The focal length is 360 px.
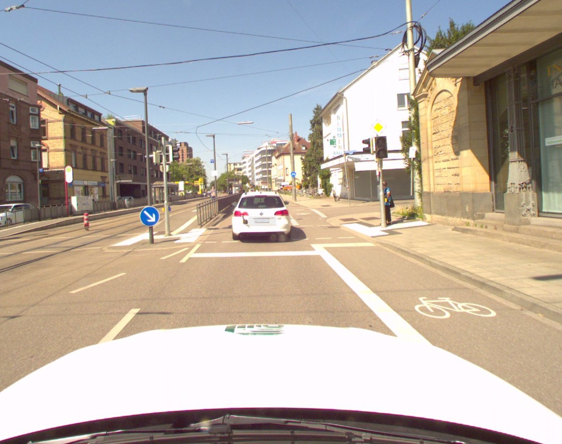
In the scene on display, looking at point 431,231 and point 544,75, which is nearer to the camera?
point 544,75

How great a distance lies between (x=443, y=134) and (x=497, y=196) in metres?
3.09

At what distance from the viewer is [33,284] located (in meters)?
6.26

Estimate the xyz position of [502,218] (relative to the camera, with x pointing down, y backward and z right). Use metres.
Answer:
(-0.13, -9.30, 5.27)

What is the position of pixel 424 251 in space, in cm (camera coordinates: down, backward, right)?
(58, -797, 295)

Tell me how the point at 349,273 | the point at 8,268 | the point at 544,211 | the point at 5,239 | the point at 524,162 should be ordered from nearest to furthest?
the point at 349,273
the point at 8,268
the point at 544,211
the point at 524,162
the point at 5,239

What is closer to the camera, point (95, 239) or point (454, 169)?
point (454, 169)

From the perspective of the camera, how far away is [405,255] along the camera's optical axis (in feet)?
27.1

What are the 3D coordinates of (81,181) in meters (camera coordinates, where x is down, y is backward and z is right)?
(-5.25, -46.08, -26.90)

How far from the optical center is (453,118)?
35.5 ft

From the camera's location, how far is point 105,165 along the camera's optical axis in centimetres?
5444

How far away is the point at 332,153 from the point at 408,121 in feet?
64.1

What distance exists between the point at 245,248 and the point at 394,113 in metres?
28.8

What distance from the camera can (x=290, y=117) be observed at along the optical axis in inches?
1507

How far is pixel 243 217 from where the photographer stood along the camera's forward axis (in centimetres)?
1017

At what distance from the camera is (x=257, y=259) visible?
7.98 m

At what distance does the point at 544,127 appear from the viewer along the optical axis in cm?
866

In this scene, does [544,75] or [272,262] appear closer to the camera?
[272,262]

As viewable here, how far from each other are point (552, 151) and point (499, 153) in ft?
3.62

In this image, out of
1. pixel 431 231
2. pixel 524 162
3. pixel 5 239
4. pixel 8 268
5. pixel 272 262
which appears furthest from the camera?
pixel 5 239

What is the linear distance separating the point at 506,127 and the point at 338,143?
86.1ft

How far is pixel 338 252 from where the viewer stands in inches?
337

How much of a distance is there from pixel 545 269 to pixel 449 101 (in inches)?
256
